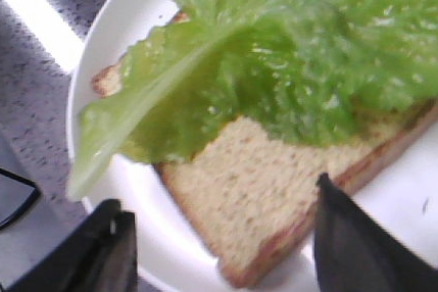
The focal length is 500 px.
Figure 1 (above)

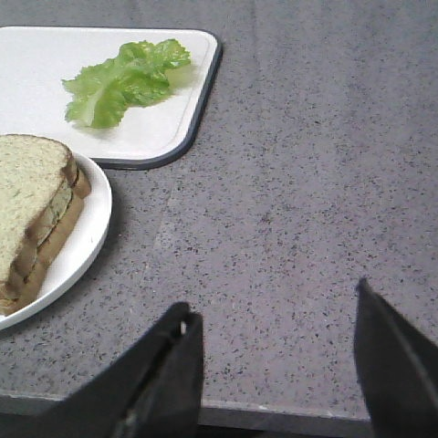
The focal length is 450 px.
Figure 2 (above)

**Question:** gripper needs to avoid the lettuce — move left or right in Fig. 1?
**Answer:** Left.

